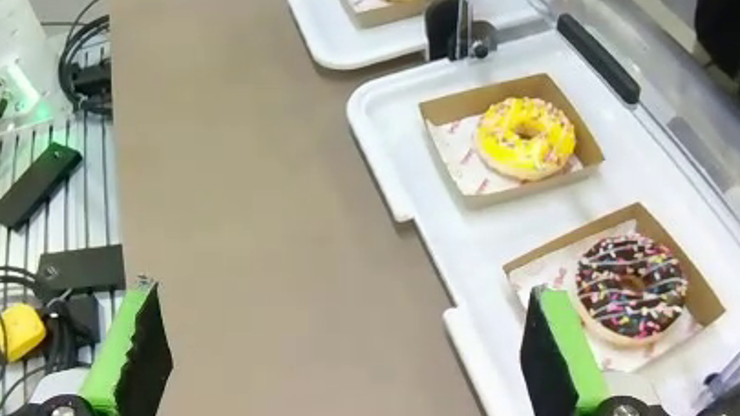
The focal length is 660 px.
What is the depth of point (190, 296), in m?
0.572
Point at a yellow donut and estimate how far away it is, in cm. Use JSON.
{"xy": [523, 134], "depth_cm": 62.3}
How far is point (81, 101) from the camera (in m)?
0.996
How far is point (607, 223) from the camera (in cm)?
52.6
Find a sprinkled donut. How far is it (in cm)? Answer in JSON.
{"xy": [629, 280], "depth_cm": 47.4}
